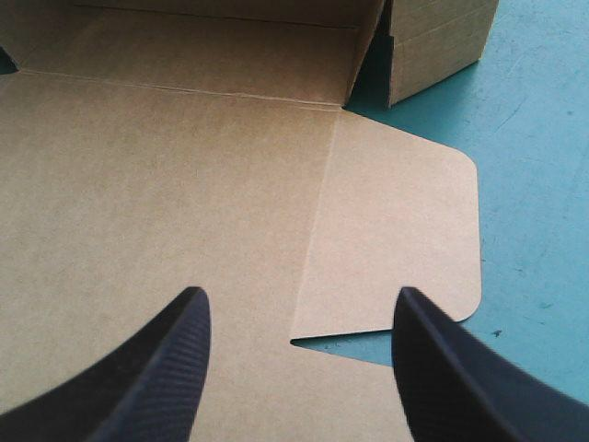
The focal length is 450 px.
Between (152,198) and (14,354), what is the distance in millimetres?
115

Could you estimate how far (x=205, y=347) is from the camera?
11.6 cm

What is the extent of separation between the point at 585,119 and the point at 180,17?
0.34 m

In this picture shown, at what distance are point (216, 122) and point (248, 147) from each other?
3.6 cm

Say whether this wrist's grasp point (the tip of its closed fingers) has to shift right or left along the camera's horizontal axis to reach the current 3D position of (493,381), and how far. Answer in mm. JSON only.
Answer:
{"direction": "right", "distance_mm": 32}

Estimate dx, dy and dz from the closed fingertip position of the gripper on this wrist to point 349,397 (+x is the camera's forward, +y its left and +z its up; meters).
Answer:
(0.107, -0.027, -0.067)

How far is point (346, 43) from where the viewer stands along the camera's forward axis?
1.269ft

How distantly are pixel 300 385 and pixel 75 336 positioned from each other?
125 millimetres

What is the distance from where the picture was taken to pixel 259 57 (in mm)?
380

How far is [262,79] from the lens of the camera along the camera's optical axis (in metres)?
0.36

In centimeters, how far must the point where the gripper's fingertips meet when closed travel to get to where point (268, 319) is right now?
13.5

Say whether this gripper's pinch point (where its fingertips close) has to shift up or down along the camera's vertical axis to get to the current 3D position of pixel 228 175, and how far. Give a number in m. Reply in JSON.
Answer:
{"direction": "up", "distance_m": 0.049}

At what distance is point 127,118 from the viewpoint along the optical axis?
1.127ft

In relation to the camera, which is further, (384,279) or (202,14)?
(202,14)

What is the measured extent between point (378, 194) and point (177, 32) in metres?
0.24

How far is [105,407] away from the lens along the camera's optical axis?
68 millimetres

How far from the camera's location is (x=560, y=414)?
0.07 m

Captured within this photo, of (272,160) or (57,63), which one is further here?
(57,63)

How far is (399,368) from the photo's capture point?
0.370ft

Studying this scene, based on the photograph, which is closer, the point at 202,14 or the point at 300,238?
the point at 300,238

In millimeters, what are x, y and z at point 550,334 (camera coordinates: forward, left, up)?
(245, -137, -72)

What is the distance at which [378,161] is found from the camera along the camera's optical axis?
1.031ft

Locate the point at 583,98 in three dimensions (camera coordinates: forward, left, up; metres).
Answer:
(0.342, -0.216, 0.076)

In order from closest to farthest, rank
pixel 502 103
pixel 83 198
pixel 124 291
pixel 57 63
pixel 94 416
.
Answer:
pixel 94 416
pixel 124 291
pixel 83 198
pixel 502 103
pixel 57 63

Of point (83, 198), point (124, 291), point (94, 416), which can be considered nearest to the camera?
point (94, 416)

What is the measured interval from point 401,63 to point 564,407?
275 mm

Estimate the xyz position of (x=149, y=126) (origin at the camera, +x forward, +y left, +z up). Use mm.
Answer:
(338, 107, 54)
